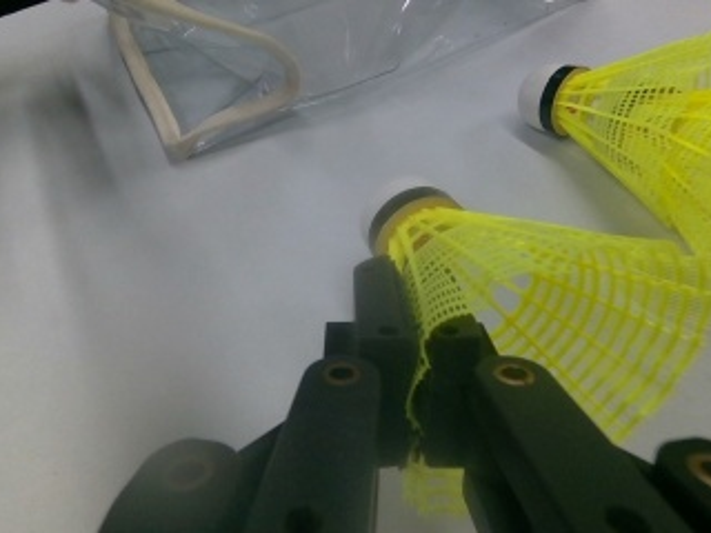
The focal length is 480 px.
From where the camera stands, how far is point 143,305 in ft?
0.591

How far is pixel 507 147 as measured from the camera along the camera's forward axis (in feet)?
0.657

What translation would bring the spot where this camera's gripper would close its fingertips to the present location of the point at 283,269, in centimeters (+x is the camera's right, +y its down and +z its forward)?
(-3.5, -0.7, 6.7)

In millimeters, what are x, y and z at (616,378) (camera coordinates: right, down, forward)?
(63, 27, 116)

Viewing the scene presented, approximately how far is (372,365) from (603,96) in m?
0.141

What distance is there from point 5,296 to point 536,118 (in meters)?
0.227

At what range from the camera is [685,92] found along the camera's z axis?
0.139 meters

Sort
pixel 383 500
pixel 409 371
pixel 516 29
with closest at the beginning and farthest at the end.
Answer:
pixel 409 371 → pixel 383 500 → pixel 516 29

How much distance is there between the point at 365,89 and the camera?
0.241m

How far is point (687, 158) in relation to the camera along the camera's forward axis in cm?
13.5

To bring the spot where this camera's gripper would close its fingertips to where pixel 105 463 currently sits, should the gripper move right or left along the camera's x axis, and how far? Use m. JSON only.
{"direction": "left", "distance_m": 0.085}

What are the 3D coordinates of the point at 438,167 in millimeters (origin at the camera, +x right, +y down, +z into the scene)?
(34, -41, 199)

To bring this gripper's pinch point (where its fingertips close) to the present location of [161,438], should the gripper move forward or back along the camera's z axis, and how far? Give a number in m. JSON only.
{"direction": "forward", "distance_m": 0.035}

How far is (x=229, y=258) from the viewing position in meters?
0.187

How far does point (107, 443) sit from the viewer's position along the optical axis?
0.489 feet

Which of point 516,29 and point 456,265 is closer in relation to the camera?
point 456,265

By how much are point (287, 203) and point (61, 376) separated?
0.104 meters

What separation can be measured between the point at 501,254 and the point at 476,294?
1.0 centimetres

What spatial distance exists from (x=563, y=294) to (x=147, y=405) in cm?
13.0

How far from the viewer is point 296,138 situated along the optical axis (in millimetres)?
226

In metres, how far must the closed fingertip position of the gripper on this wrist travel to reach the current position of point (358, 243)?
0.072

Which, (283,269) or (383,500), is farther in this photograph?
(283,269)

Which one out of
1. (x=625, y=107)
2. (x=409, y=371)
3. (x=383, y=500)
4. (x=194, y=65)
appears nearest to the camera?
(x=409, y=371)

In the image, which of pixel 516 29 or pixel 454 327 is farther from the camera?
pixel 516 29

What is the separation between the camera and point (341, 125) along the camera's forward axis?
0.227 meters

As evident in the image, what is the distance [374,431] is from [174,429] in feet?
0.357

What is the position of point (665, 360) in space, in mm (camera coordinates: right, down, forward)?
(77, 23, 119)
